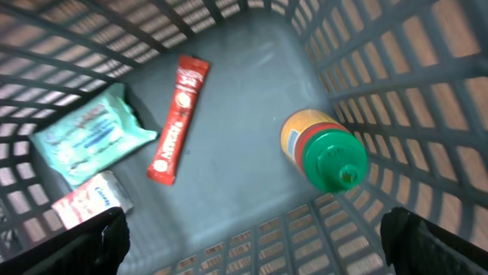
With the basket at x=384, y=50 and the green cap at x=334, y=153 compared, the object at the greater distance from the fingertips is the basket.
Pushing the basket at x=384, y=50 to the green packet moves it, in depth from the camera, farther
In image coordinates, the gripper lies on the following side of the green packet: right.
the on-screen vertical direction for getting the green packet to the basket at x=384, y=50 is up
